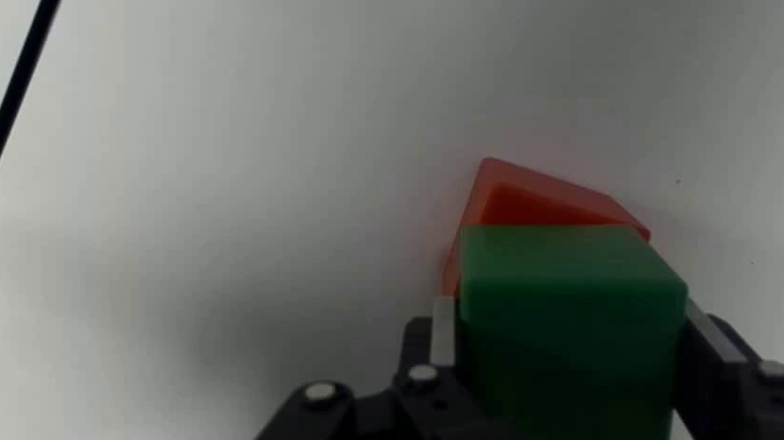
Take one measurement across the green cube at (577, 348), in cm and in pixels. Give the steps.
True span ≈ 4.8 cm
Opposite edges: (467, 348), (675, 348)
Span in pixels = 675 − 467 = 208 px
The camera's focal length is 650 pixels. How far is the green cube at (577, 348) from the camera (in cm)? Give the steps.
Depth = focal length × true span ÷ span in pixels = 650 × 4.8 ÷ 208 = 15.0 cm
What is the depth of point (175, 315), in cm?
25.4
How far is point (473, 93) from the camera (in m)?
0.225
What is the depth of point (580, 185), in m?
0.235
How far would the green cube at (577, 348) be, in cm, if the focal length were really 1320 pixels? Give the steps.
Depth = focal length × true span ÷ span in pixels = 1320 × 4.8 ÷ 208 = 30.5 cm
